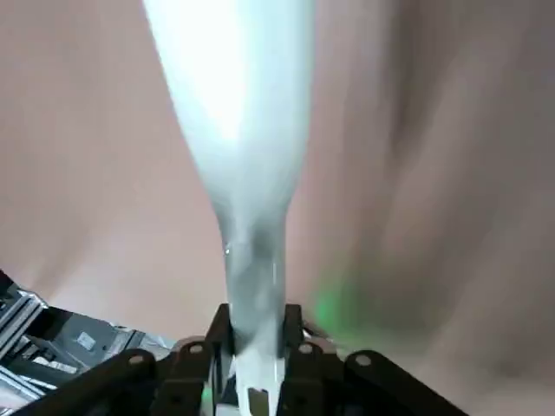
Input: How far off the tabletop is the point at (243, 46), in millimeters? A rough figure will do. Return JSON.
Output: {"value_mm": 181}
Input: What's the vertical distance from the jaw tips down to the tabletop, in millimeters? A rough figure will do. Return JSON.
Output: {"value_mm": 189}
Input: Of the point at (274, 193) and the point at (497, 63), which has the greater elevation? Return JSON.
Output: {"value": "point at (274, 193)"}
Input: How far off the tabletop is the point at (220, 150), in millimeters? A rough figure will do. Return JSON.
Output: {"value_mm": 188}
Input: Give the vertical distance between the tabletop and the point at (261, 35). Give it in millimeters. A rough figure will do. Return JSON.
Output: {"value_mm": 178}
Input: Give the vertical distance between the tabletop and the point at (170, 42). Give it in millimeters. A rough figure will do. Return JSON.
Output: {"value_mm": 183}
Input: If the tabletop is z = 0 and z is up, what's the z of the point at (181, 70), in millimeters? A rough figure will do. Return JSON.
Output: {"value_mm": 185}
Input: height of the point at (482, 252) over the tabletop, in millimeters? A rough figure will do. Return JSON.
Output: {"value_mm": 0}
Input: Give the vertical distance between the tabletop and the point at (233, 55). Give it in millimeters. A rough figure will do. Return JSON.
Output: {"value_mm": 183}
